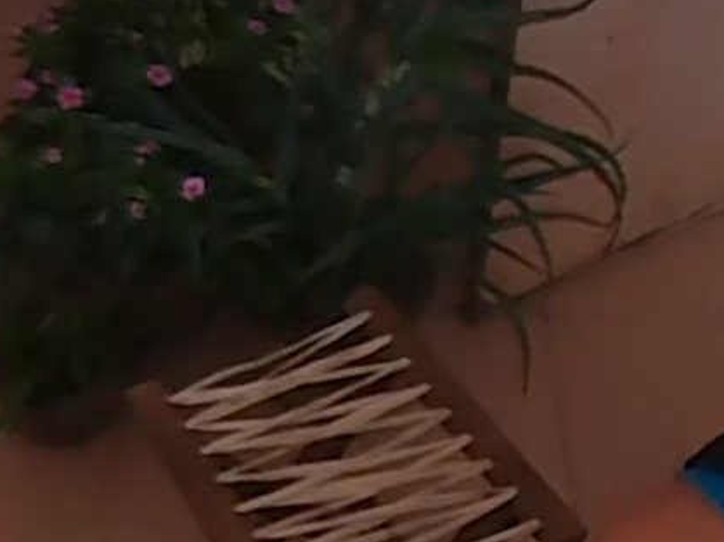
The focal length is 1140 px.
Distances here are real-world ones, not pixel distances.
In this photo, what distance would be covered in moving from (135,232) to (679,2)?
719 mm

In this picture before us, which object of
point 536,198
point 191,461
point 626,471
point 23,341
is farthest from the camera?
point 626,471

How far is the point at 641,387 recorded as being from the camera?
197.4cm

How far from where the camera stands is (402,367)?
111.3 cm

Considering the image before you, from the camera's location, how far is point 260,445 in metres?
1.058

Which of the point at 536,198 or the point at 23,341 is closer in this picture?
the point at 536,198

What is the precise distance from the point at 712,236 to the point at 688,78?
0.364 metres

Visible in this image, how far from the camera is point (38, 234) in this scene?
4.663 ft

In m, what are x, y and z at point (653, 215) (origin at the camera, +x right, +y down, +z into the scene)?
(0.431, -0.081, 1.745)

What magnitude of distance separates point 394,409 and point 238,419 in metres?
0.148

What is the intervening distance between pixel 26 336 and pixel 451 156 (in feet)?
1.914

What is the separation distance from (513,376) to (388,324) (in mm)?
721

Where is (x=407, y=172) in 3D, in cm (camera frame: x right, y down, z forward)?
(5.3, -11.6, 136.8)

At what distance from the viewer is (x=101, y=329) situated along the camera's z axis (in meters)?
1.490

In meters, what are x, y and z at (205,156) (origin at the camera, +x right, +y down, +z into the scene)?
(-0.175, -0.128, 1.274)

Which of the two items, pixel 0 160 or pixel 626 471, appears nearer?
pixel 0 160

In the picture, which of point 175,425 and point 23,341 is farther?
point 23,341

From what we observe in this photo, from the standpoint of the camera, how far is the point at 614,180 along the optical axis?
124.6 cm

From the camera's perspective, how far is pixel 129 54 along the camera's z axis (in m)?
1.335

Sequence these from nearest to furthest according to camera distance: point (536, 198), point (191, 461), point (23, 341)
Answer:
point (191, 461) < point (536, 198) < point (23, 341)

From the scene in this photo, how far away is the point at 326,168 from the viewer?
4.398 feet

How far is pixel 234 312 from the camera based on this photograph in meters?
1.514

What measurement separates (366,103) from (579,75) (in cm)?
27.4
